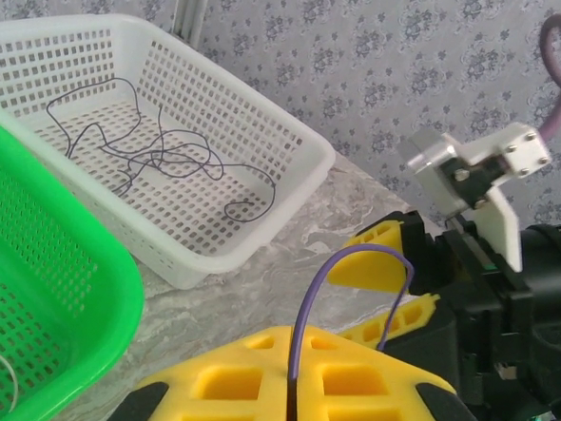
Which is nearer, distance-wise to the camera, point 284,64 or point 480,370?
point 480,370

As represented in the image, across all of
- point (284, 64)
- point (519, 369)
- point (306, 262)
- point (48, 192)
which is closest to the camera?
point (519, 369)

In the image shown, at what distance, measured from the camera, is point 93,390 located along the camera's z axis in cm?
28.6

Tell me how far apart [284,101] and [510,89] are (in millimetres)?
400

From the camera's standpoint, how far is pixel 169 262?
0.325 meters

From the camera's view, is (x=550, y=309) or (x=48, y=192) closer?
(x=550, y=309)

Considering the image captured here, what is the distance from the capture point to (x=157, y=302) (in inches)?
13.88

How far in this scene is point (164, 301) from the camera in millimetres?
356

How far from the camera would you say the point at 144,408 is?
0.188 ft

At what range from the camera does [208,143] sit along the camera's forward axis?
0.515 metres

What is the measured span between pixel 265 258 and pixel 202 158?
0.169m

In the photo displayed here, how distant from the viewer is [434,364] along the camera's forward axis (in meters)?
0.173

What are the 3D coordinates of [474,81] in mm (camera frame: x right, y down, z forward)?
(302, -201, 568)

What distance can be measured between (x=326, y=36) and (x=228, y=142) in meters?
0.305

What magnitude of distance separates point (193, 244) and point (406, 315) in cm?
27.0

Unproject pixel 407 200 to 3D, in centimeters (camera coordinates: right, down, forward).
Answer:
(24.4, -2.0, 71.3)

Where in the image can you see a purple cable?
(307, 297)

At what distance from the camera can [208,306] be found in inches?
14.56
